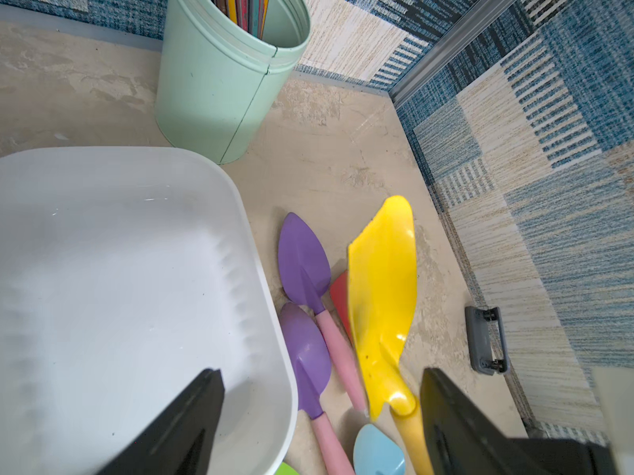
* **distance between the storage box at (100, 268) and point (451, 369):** 0.47 m
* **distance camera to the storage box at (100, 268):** 0.22 m
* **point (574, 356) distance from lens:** 0.47 m
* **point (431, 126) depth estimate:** 0.60 m
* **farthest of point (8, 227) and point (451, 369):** Point (451, 369)
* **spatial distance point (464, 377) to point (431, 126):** 0.48 m
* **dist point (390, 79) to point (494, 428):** 0.66 m
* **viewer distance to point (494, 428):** 0.06 m
